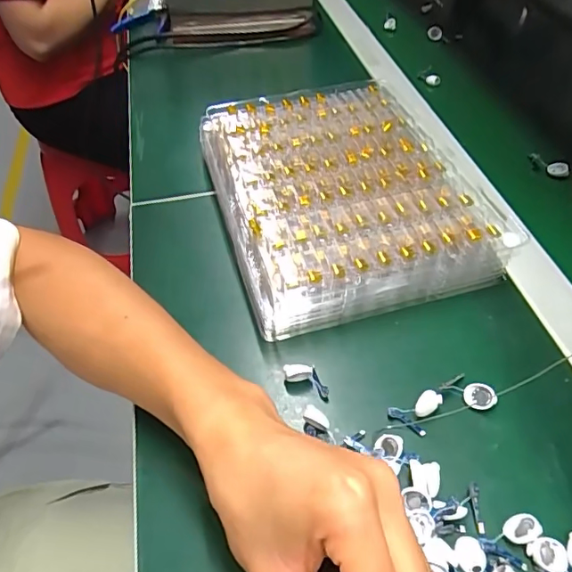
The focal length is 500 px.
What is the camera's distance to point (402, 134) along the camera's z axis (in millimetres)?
479

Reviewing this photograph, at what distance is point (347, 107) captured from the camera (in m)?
0.50

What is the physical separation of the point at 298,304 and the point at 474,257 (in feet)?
0.45

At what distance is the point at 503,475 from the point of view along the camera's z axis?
0.30m

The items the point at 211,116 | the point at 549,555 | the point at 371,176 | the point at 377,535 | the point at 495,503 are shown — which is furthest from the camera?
the point at 211,116

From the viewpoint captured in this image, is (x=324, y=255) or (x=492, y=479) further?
(x=324, y=255)

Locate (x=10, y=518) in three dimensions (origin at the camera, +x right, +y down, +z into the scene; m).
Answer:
(-0.247, 0.208, 0.452)

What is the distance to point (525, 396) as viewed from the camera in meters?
0.33

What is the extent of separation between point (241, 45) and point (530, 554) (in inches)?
26.73

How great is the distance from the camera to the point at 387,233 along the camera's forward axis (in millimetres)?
382

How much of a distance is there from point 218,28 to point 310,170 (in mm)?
405

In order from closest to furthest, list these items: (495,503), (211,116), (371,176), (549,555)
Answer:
(549,555) → (495,503) → (371,176) → (211,116)

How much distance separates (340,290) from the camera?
35.3 cm

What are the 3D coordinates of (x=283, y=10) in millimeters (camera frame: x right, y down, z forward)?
(-3, -427, 779)

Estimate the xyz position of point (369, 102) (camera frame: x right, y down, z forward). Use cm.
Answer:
(8.3, -18.2, 50.1)

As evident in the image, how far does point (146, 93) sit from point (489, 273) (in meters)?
0.44

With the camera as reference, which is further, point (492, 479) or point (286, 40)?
point (286, 40)

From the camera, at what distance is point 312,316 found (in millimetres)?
359

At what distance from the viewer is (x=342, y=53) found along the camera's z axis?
0.68m

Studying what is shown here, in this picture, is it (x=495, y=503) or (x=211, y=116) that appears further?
(x=211, y=116)

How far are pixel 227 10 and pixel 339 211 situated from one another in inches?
19.83

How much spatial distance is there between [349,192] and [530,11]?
0.70 metres

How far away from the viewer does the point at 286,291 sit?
353mm
